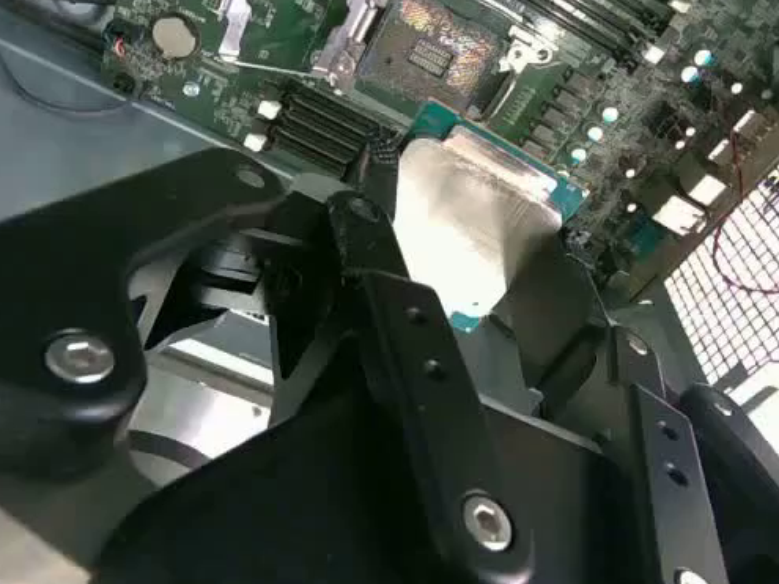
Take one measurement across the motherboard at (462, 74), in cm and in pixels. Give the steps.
True size ≈ 33.2 cm
Opposite edges: (106, 74), (775, 74)
Size in pixels = 775 − 106 = 669 px
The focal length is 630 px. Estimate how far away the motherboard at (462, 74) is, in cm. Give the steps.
Depth = focal length × true size ÷ size in pixels = 630 × 33.2 ÷ 669 = 31.3 cm
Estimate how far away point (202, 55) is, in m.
0.307
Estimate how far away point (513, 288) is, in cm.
15.2
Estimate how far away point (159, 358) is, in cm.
22.0
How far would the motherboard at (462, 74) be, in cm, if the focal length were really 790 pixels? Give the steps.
Depth = focal length × true size ÷ size in pixels = 790 × 33.2 ÷ 669 = 39.2 cm
